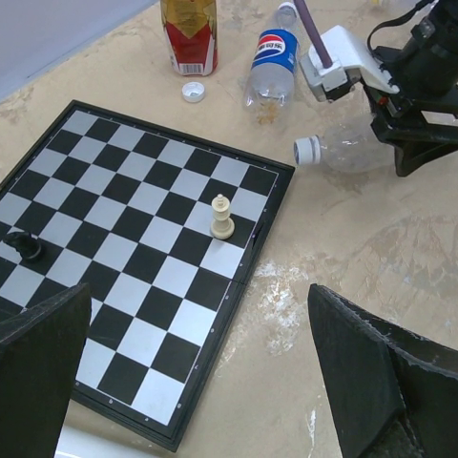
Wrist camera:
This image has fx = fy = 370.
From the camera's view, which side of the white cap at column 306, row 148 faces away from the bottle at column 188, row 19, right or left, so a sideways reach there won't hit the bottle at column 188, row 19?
right
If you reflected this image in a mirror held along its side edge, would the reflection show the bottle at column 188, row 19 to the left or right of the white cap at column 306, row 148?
right
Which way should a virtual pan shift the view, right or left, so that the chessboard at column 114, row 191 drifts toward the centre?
left
